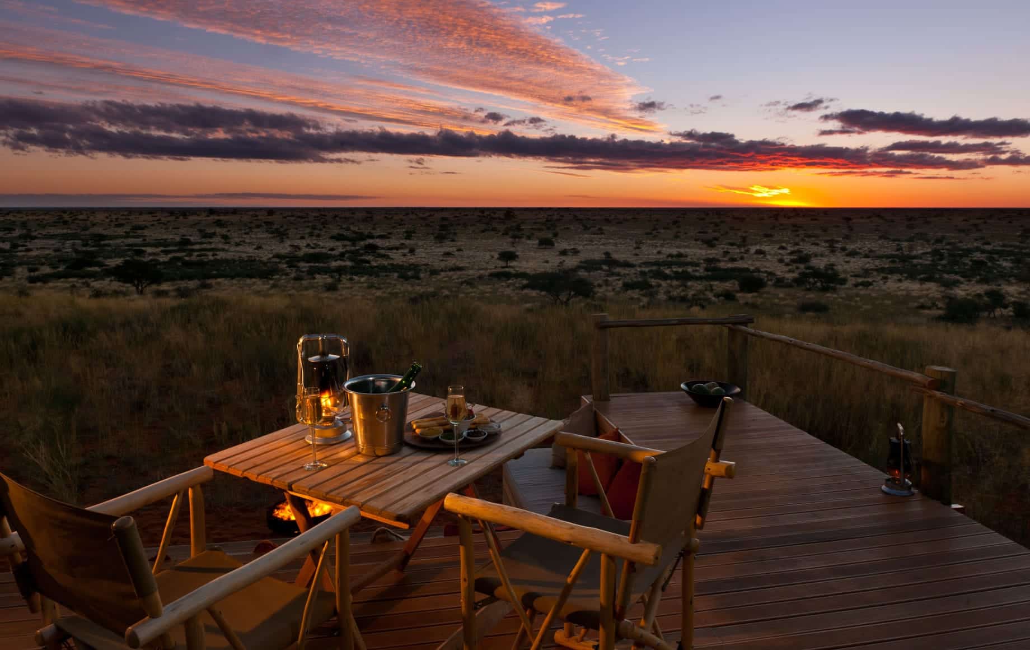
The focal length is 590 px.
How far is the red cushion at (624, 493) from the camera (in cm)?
375.0
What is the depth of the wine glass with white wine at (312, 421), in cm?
259.6
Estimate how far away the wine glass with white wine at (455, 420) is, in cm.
258.2
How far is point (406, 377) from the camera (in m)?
2.574
